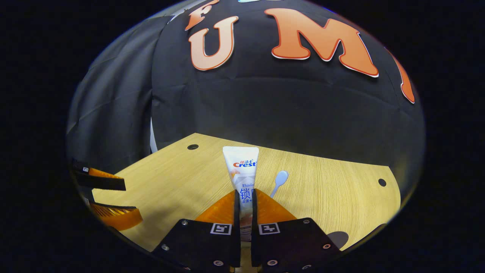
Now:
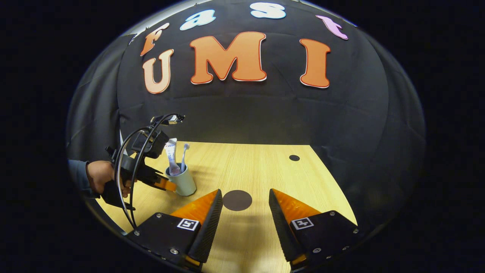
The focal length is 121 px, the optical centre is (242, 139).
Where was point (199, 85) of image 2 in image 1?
[286, 62]
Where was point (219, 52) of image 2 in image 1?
[315, 28]
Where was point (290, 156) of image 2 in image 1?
[379, 180]
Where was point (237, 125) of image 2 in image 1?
[333, 132]
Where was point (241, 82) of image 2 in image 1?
[350, 72]
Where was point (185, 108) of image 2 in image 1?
[254, 94]
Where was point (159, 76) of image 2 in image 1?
[214, 47]
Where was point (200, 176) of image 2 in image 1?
hidden
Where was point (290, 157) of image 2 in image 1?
[379, 181]
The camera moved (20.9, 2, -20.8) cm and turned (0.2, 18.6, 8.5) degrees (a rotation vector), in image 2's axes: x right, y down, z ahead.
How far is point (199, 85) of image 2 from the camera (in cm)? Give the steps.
In image 1: (286, 62)
Lens distortion: too large to triangulate
Estimated depth ~ 51.7 cm
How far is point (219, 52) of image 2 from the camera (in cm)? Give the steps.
In image 1: (315, 28)
Lens distortion: too large to triangulate
Estimated depth ~ 40.6 cm
